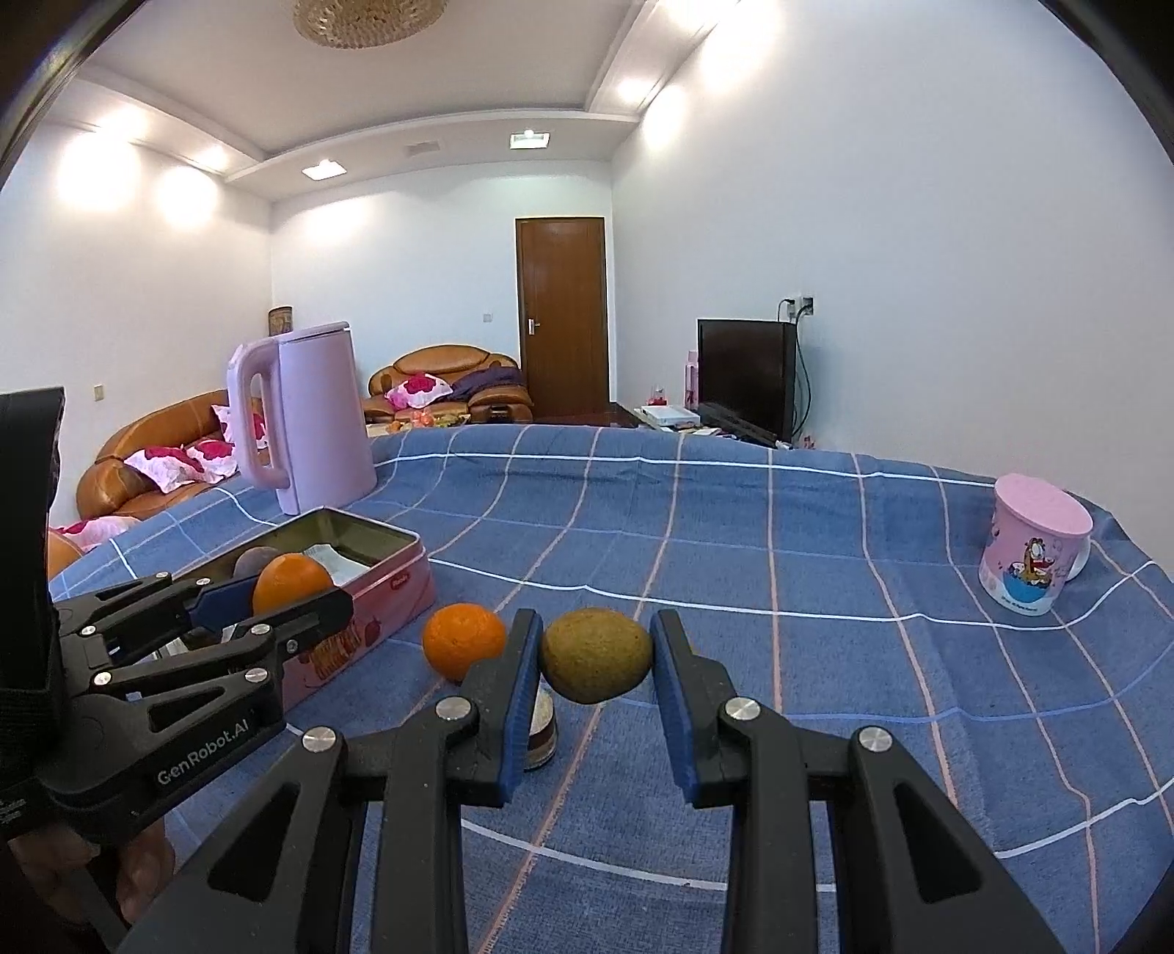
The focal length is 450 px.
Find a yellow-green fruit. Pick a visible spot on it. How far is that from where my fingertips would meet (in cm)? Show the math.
Where the fingertips would meet: at (595, 629), depth ≈ 12.9 cm
Yellow-green fruit: at (596, 654), depth ≈ 10.5 cm
Forward = object depth − fingertip depth = 10.5 − 12.9 = -2.4 cm
Right of the fingertips ≈ 0.0 cm
Down from the fingertips ≈ -0.1 cm
Straight-line distance = √(forward² + right² + down²) = √((-2.4)² + 0.0² + (-0.1)²) = 2.4 cm
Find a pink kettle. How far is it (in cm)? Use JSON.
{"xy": [320, 445], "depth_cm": 44.4}
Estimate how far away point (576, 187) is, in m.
3.69
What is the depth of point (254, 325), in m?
3.14
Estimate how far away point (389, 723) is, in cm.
19.4
